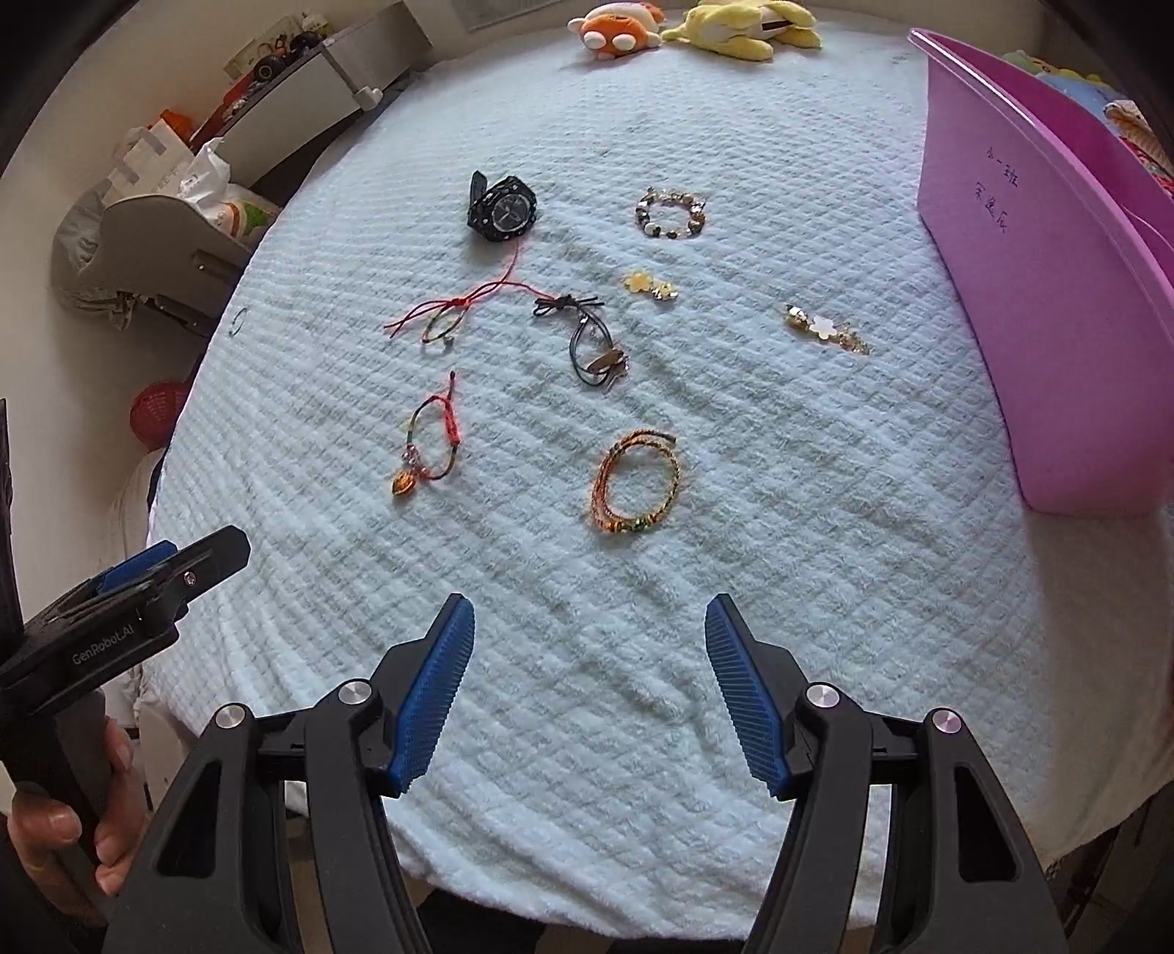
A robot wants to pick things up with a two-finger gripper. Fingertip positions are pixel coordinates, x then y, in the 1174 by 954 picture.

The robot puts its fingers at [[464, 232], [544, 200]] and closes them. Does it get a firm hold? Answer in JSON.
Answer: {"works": true}

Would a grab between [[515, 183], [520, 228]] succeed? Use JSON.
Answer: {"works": true}

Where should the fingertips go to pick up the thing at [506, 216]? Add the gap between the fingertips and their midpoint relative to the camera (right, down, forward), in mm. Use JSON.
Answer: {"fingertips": [[466, 238], [538, 189]], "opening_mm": 85, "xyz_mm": [-83, -273, 358]}

